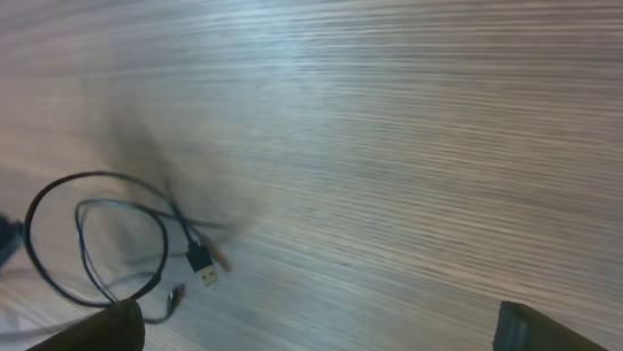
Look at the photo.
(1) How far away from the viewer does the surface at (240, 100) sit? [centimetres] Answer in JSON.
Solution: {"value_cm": 23.3}
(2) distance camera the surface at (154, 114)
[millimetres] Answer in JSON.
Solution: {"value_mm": 277}
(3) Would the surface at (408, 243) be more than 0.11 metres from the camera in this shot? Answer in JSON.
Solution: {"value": true}
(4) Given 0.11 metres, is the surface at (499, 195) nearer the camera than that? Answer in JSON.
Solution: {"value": false}
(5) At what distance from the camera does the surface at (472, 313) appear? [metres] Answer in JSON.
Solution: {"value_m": 0.191}
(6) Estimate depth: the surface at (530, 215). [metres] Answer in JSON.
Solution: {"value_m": 0.165}
